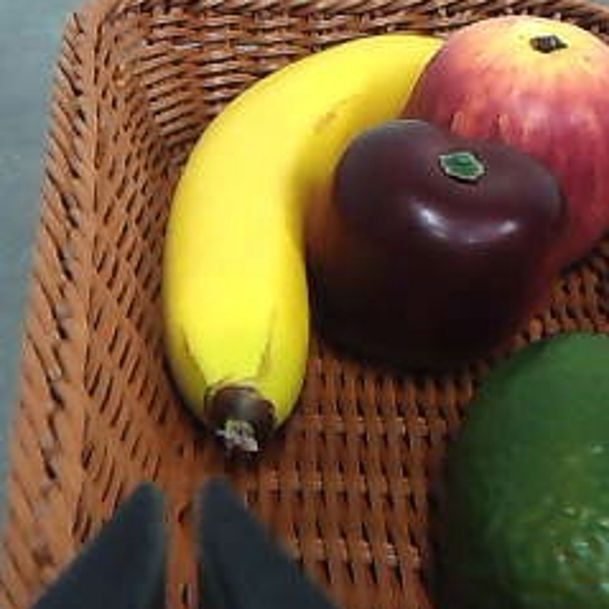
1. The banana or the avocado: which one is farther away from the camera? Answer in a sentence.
The banana, it's more distant.
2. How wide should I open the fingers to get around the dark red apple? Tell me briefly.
Best guess: 57 millimeters.
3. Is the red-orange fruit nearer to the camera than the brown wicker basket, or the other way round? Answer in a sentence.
The closer one is the brown wicker basket.
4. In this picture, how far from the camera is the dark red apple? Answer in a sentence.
That's 272 millimeters.
